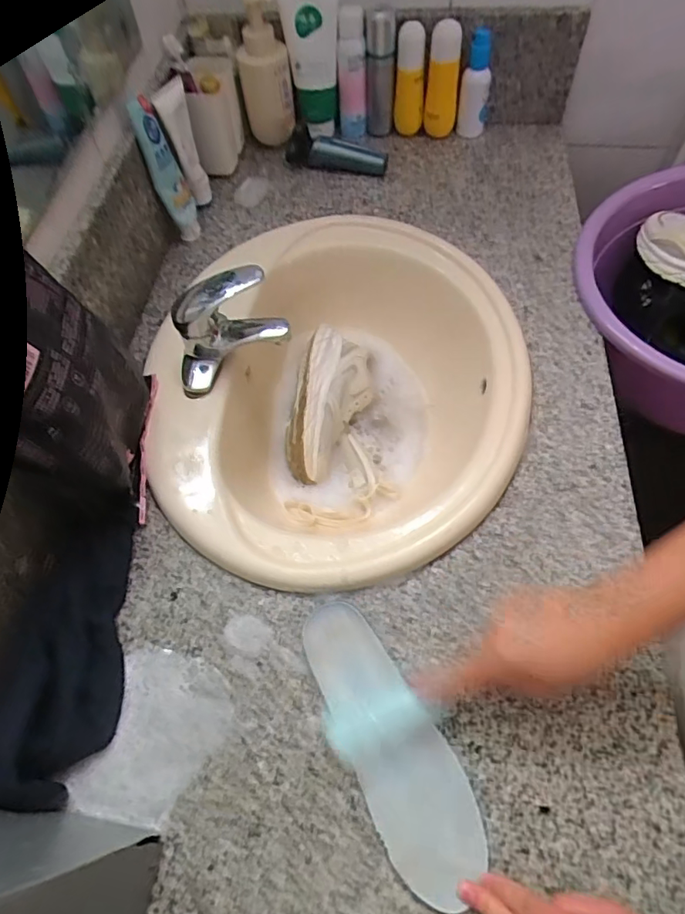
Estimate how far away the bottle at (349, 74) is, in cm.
83.2
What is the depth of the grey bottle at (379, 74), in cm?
83.2
